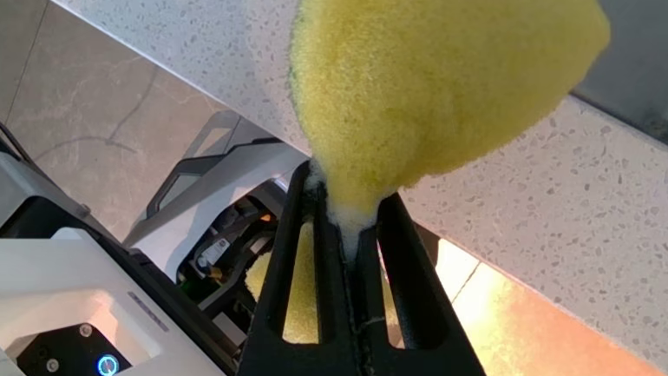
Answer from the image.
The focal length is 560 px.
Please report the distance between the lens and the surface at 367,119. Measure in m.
From the viewpoint of this photo, the surface at 367,119 is 0.096 m away.

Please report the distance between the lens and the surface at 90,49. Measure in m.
From the viewpoint of this photo, the surface at 90,49 is 1.383 m away.

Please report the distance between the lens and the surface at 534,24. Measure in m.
From the viewpoint of this photo, the surface at 534,24 is 0.099 m away.

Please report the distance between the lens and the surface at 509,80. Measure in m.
From the viewpoint of this photo, the surface at 509,80 is 0.100 m away.

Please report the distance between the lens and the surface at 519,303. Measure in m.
From the viewpoint of this photo, the surface at 519,303 is 1.175 m away.

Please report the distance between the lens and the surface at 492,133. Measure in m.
From the viewpoint of this photo, the surface at 492,133 is 0.104 m away.

